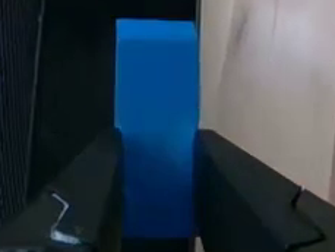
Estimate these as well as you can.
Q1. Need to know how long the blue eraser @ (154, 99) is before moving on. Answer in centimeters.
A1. About 4.4 centimeters, I think.

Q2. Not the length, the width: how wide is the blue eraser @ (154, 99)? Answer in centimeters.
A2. I'd put it at 1.5 centimeters.

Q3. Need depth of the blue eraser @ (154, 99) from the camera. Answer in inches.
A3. Its depth is about 3.8 inches.

